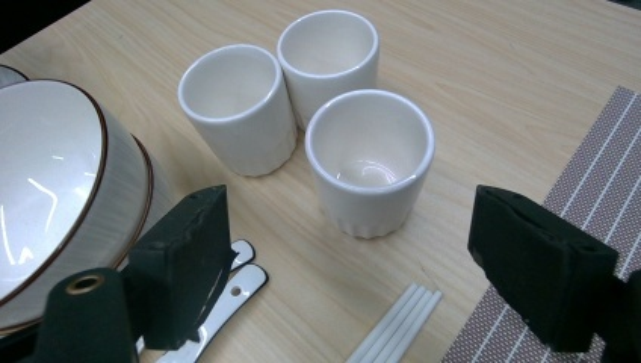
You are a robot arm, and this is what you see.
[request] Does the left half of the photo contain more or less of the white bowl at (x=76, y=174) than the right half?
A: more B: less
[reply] A
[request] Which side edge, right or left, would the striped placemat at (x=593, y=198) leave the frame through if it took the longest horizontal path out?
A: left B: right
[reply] A
